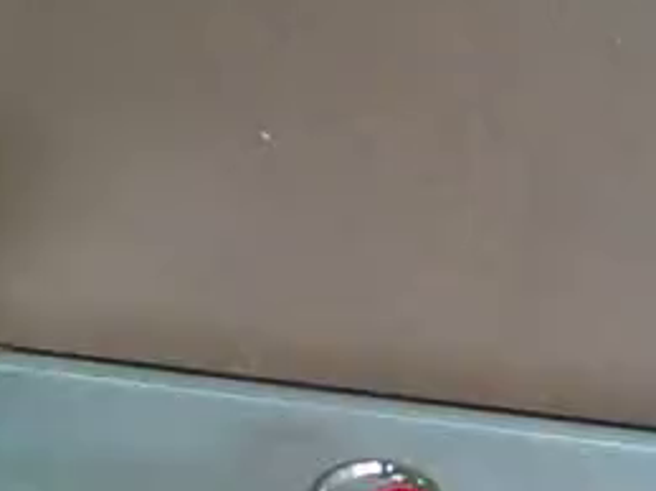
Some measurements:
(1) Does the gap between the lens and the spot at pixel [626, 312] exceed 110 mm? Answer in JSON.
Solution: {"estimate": true}
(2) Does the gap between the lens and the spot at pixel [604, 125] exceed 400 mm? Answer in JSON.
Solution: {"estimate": false}
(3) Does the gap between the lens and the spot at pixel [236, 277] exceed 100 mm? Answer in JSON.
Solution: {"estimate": true}
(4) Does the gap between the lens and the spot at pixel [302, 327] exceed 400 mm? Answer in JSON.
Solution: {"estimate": false}
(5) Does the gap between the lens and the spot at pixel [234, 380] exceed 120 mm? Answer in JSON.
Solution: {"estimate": true}
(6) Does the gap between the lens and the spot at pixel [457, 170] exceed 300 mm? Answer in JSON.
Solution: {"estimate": false}
